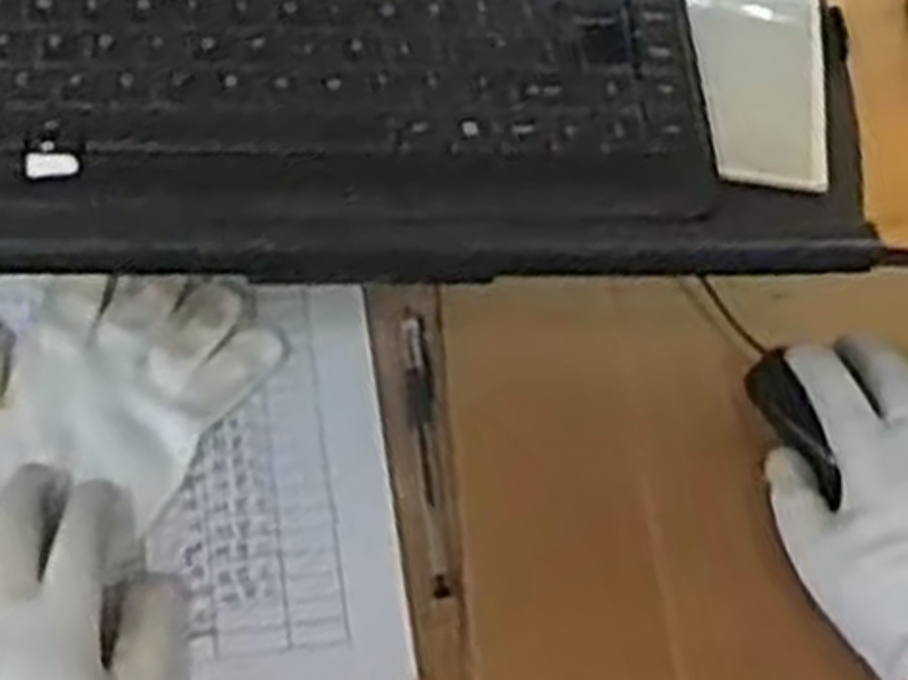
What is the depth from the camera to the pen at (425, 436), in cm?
70.0
